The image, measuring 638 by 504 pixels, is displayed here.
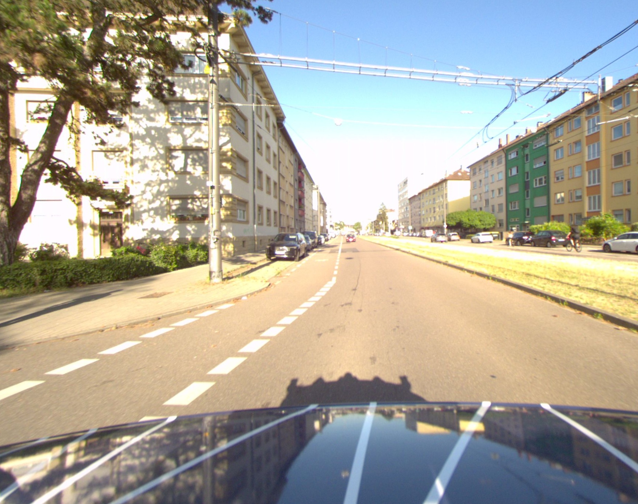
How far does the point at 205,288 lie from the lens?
11.2 m

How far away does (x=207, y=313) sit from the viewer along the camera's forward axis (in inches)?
323

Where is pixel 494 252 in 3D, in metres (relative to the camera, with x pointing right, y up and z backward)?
(9.26, -0.04, -16.28)

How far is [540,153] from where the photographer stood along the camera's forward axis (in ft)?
137

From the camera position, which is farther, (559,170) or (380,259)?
(559,170)

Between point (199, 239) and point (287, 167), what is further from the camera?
point (287, 167)

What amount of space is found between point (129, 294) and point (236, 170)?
14.8m

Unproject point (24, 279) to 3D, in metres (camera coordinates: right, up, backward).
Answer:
(-7.65, -0.70, -10.38)

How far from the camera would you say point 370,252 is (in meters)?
26.9

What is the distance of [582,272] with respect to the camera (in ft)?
29.1

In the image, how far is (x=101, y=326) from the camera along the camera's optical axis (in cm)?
726

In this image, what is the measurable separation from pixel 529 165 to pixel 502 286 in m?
48.3

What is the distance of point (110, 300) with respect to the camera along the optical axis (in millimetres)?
9641

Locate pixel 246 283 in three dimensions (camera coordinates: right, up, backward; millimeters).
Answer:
(-2395, -1076, -12226)

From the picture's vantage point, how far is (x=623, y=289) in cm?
635

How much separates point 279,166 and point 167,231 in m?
18.5

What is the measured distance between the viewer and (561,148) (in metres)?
37.6

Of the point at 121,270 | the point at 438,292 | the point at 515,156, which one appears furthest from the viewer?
the point at 515,156

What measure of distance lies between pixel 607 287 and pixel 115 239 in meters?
26.1

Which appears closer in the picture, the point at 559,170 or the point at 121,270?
the point at 121,270

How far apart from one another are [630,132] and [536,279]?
109 ft

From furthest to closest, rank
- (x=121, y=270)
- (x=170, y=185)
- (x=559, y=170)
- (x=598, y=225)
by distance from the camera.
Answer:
(x=559, y=170) > (x=598, y=225) > (x=170, y=185) > (x=121, y=270)

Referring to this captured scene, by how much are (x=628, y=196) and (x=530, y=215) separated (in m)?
18.1
